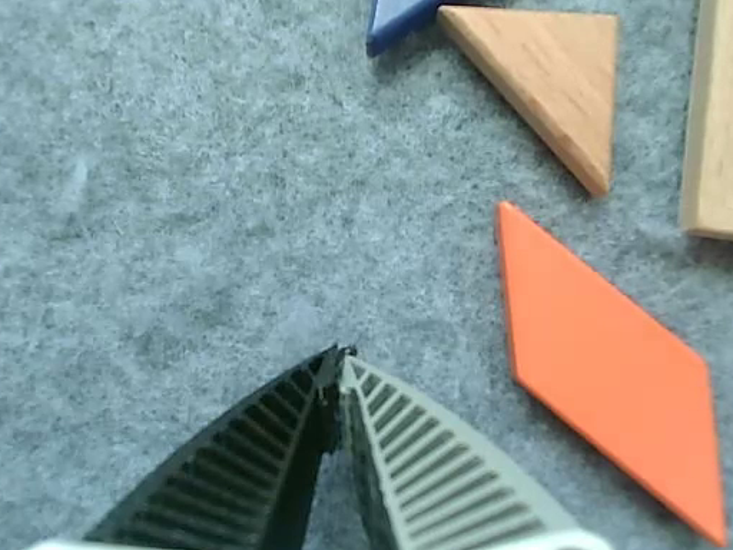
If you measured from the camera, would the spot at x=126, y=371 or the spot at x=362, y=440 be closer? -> spot at x=362, y=440
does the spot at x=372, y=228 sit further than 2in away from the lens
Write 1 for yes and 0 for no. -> 1
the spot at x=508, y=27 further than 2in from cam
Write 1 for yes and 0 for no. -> 1
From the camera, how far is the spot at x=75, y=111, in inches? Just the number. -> 5.4
